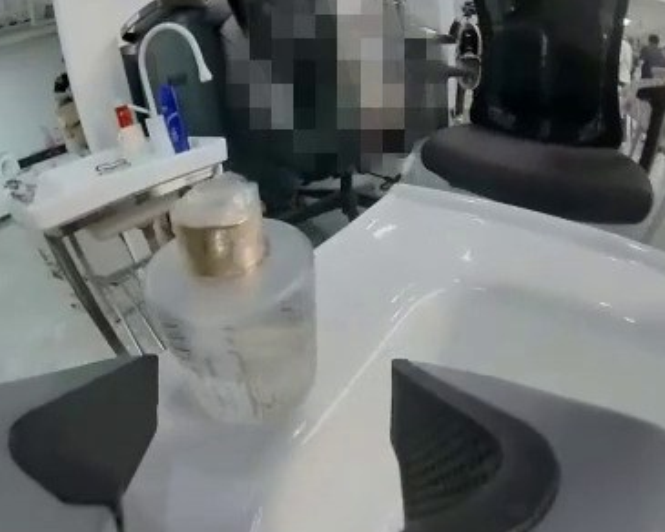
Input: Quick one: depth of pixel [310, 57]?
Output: About 623 millimeters.
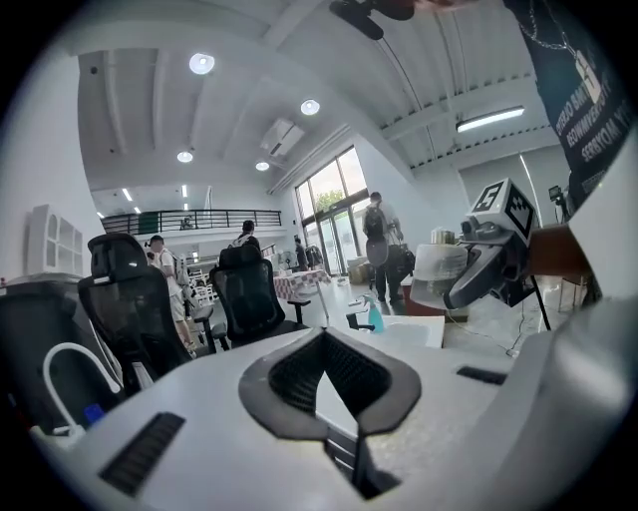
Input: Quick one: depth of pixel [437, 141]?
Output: About 2082 millimeters.
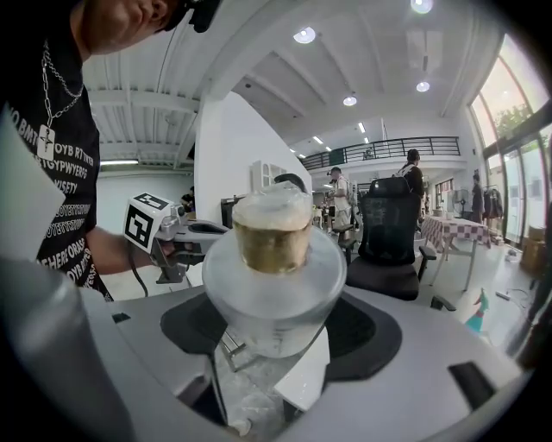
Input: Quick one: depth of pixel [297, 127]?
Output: About 6165 millimeters.
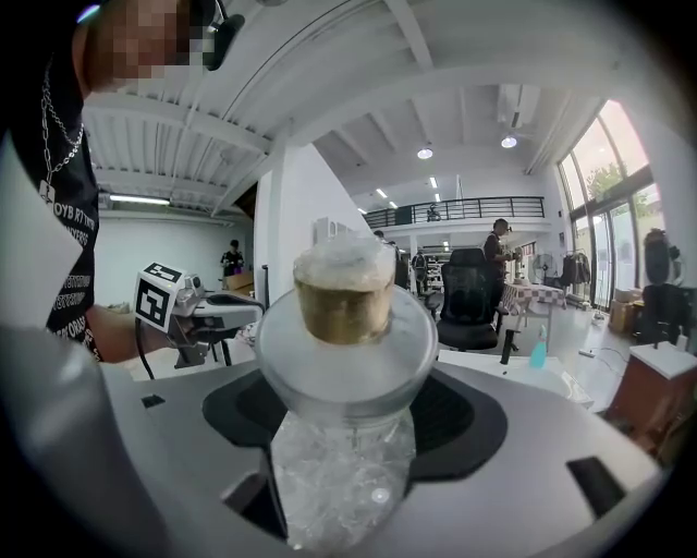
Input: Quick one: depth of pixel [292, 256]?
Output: About 1576 millimeters.
